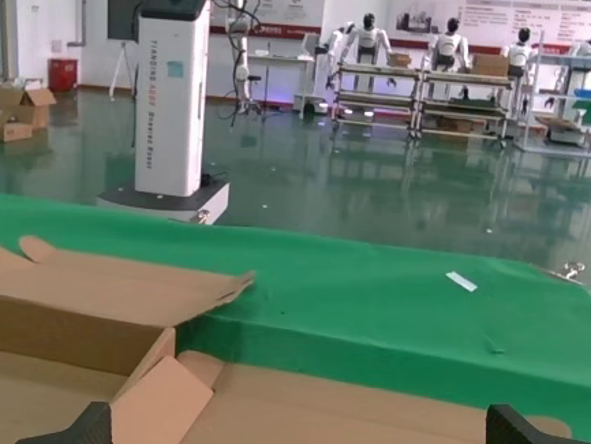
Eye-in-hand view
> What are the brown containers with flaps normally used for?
Cardboard boxes are normally used for packing, storing or shipping things.
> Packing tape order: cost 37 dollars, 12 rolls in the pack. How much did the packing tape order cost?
The packing tape order cost 37 dollars.
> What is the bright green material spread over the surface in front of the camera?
It looks like a green cloth or sheet covering a table.
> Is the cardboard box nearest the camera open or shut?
Open
> Where along the depth axis is the surface at (467, 85), counting from the camera? Give it in cm. Return JSON.
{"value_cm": 562}
> Distance between the surface at (358, 32) and the lid at (365, 424) please
Give it in cm. Return JSON.
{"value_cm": 588}
> What's the distance to the lid at (365, 424) from the camera position? Give it in cm. Return JSON.
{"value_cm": 43}
> Please tell me the depth of the surface at (326, 305) as seen from the camera. Give it in cm. Return JSON.
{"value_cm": 60}
